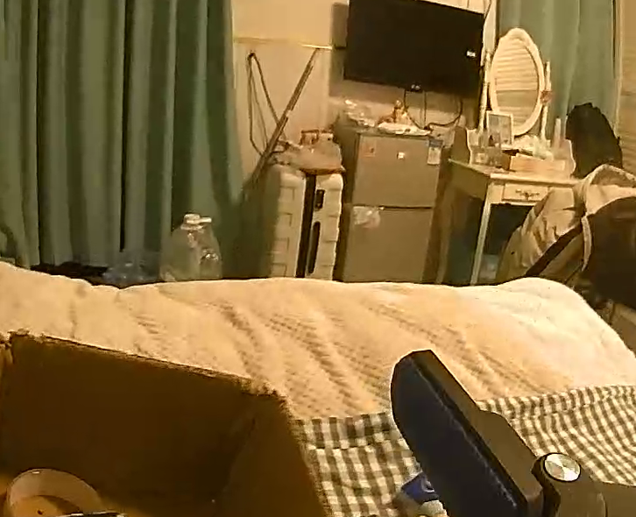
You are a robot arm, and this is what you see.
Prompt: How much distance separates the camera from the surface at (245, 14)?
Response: 2204 mm

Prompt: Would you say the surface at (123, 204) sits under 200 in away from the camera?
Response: Yep

